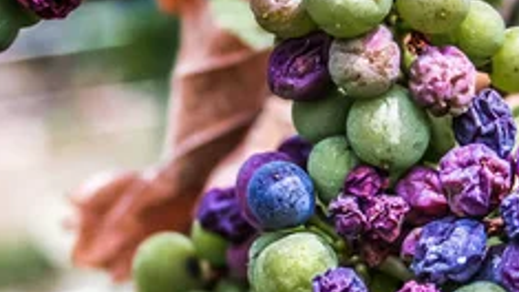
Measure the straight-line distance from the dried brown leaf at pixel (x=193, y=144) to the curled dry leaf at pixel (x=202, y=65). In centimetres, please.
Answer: 1.4cm
